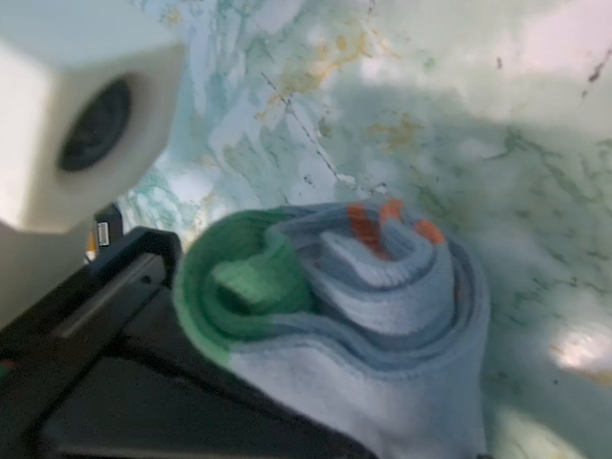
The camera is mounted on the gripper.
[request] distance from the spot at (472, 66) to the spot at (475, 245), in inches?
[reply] roughly 1.8 inches
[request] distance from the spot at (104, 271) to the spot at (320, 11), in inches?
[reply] roughly 4.2 inches
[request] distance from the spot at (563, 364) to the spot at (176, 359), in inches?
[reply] roughly 3.9 inches
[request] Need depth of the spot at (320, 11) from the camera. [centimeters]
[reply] roughly 14.8 centimeters
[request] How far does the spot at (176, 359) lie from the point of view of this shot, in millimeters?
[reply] roughly 113 millimeters
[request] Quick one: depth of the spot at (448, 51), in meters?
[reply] roughly 0.105 meters
